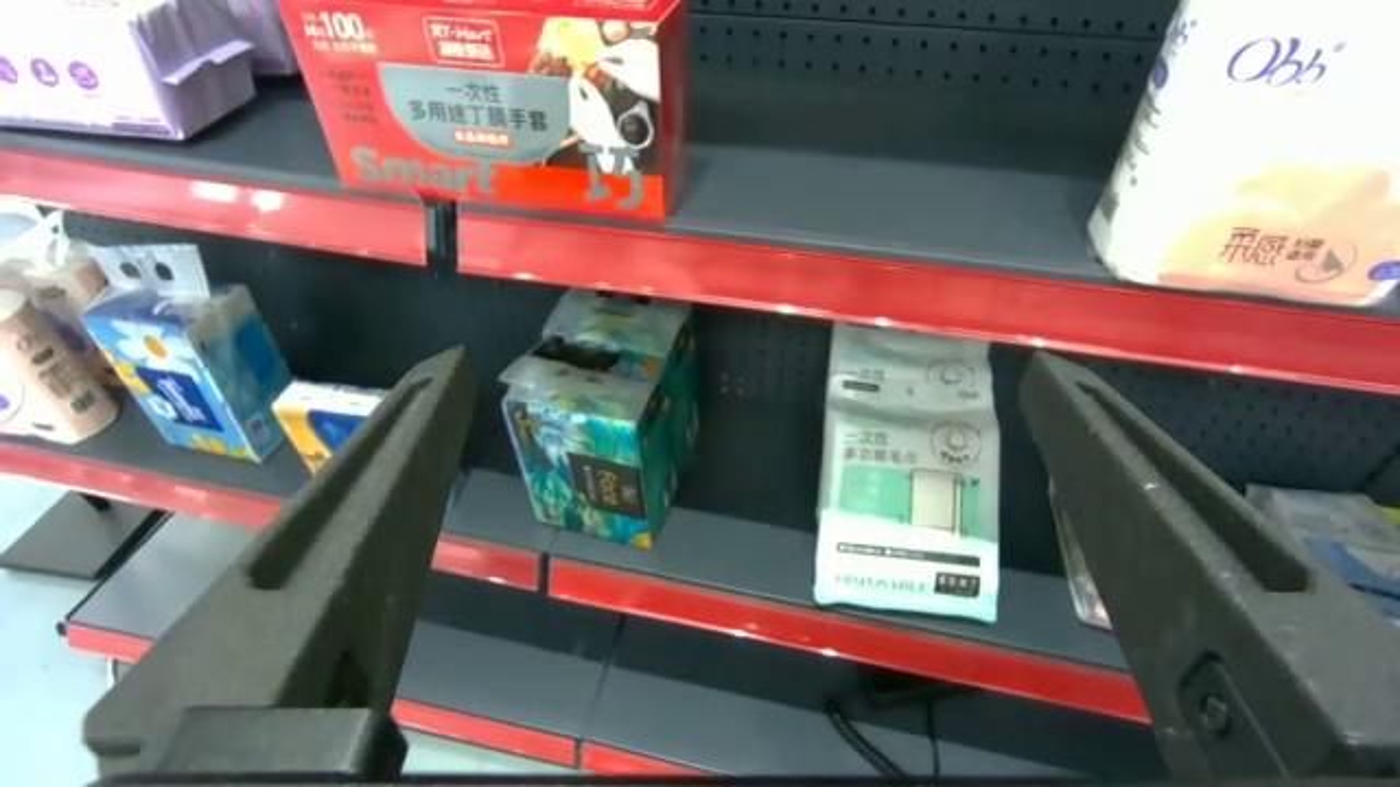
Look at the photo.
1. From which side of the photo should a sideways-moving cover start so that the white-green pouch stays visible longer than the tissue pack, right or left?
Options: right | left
right
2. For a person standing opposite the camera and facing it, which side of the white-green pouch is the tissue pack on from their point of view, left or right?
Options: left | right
left
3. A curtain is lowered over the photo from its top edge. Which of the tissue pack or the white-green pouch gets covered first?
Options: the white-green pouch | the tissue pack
the tissue pack
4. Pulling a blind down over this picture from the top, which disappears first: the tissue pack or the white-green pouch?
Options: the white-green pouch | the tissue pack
the tissue pack
